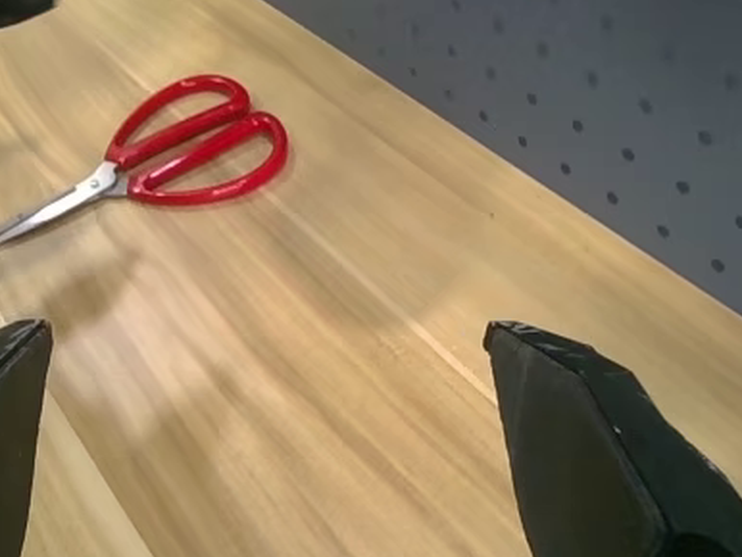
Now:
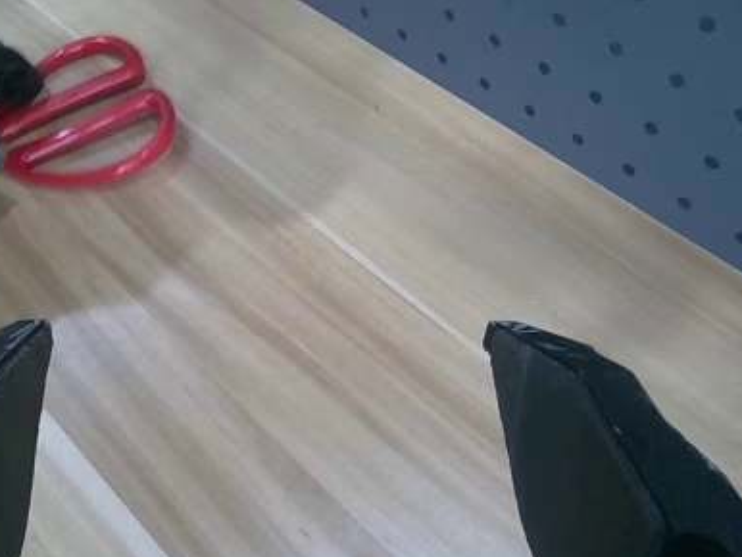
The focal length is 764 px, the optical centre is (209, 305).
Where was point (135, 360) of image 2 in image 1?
[216, 460]
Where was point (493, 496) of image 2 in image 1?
out of view
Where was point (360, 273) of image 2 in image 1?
[465, 391]
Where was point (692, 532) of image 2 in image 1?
on the gripper
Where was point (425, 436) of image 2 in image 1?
out of view
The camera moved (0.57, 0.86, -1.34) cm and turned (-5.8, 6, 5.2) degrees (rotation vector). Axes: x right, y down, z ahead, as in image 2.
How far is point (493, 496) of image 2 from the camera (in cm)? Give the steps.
Same point in image 1: out of view, so can't triangulate
Estimated depth ≈ 26.0 cm
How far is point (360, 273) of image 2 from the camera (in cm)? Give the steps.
Same point in image 1: (465, 391)
Lens distortion: small
With the camera's turn undone = (465, 391) rotated by (5.8, -6, -5.2) degrees = (381, 293)
Disparity in x = 381 − 360 = 21 px
Pixels from centre = 381 − 209 = 172 px
Depth = (focal length × move right − pixels from centre × move ahead) ÷ disparity = (764 × 0.57 − 172 × (-1.34)) ÷ 21 = (435.48 − (-230.48)) ÷ 21 = 665.96 ÷ 21 = 31.7 cm
